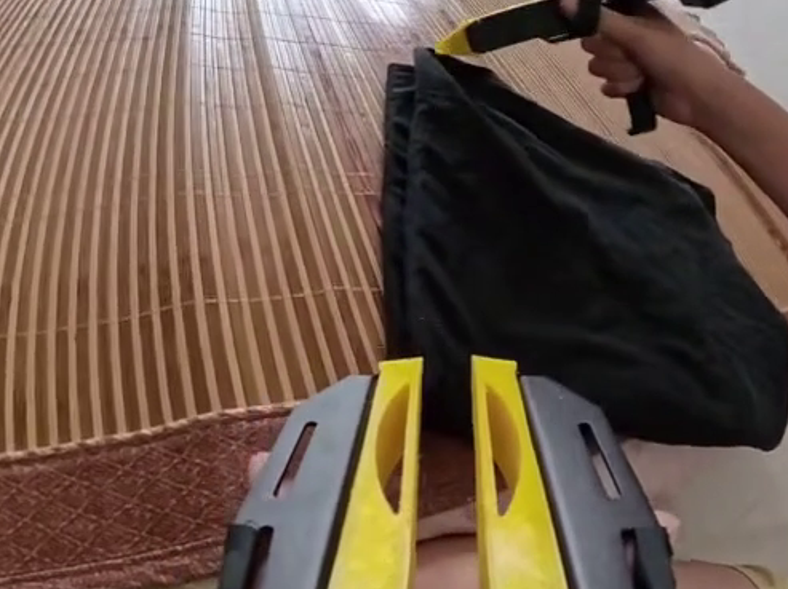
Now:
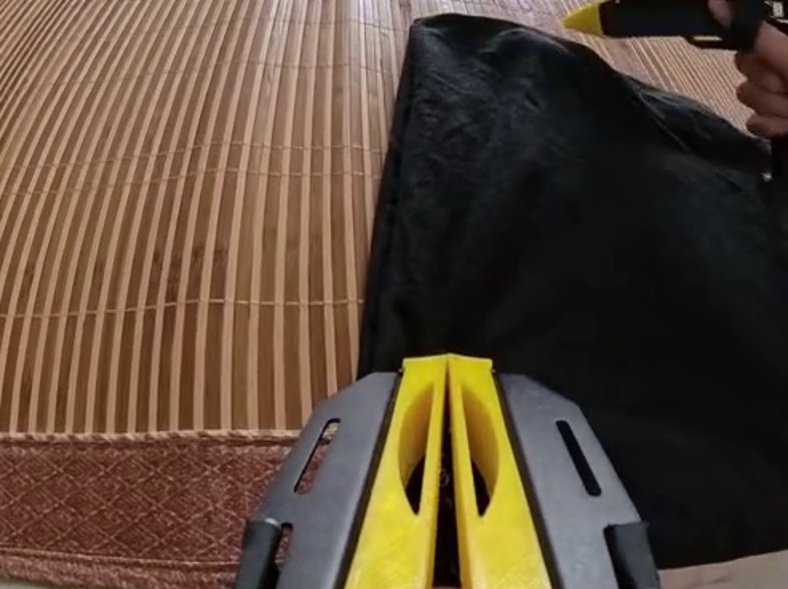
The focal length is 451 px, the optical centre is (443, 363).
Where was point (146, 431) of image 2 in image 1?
[162, 423]
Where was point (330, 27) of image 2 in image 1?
[254, 72]
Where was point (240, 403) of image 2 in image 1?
[251, 384]
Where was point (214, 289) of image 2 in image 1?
[207, 291]
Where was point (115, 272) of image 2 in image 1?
[101, 286]
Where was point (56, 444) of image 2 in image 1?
[64, 454]
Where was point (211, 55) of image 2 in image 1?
[153, 95]
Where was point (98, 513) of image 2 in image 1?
[123, 512]
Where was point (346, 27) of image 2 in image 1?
[269, 72]
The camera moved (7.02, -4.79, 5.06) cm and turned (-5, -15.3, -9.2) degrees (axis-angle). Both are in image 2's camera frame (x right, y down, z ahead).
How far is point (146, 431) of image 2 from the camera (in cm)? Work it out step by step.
Same point in image 1: (162, 423)
Lens distortion: too large to triangulate
Estimated depth ≈ 22.6 cm
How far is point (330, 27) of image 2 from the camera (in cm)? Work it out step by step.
Same point in image 1: (254, 72)
Lens distortion: too large to triangulate
Estimated depth ≈ 34.9 cm
